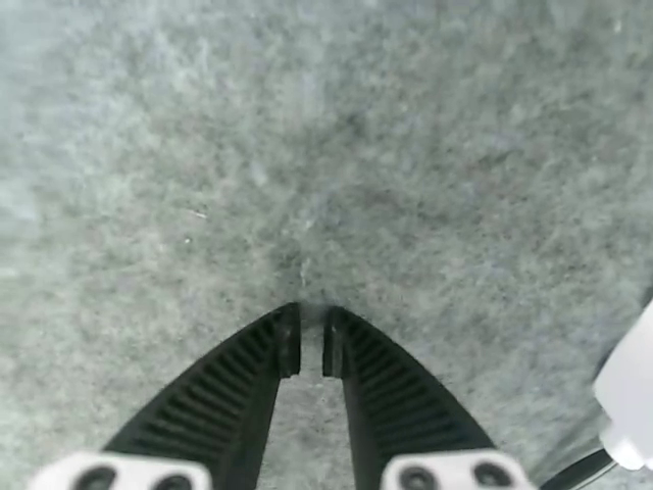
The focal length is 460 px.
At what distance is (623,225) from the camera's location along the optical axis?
0.111m

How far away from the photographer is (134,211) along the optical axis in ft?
0.364

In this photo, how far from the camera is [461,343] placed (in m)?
0.125

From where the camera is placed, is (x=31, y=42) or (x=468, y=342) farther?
(x=468, y=342)

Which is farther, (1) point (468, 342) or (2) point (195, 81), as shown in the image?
(1) point (468, 342)

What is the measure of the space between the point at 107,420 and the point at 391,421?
94mm

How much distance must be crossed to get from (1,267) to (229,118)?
72 millimetres

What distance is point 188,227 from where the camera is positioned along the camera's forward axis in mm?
112

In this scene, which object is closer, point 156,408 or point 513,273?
point 156,408

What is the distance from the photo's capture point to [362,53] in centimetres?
9.7

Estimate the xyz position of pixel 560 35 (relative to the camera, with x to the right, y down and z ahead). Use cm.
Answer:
(4.6, -4.3, 9.5)

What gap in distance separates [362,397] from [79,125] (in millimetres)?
86

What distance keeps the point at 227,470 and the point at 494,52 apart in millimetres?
95

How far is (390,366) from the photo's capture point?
0.101 m

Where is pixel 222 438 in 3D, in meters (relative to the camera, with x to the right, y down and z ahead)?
(-0.021, 0.035, 0.083)

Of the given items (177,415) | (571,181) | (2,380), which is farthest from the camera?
(2,380)

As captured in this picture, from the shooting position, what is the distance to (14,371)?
131 mm

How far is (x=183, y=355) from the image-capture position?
12.7 cm

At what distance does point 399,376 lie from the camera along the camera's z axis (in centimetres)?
9.8

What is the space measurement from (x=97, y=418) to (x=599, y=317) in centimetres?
14.4

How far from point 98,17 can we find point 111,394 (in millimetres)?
99

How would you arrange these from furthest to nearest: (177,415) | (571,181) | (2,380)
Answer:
(2,380), (571,181), (177,415)

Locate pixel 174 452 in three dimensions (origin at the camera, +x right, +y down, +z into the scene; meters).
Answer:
(-0.028, 0.035, 0.079)
